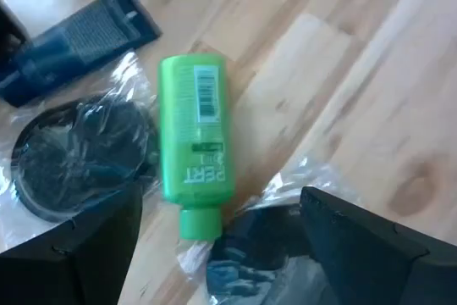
**Question:** Is the gap between the gripper fingertips and the green bottle at column 194, row 140 larger than 30 mm, measured in a straight line? Write 1 for yes and 0 for no.
**Answer:** 1

**Question:** If the goal is to widen the gap to the dark blue tube at column 84, row 38, should the gripper travel up or down in the image?
**Answer:** Down

**Question:** What lateral direction should the gripper take to retreat from the dark blue tube at column 84, row 38?
**Answer:** Right

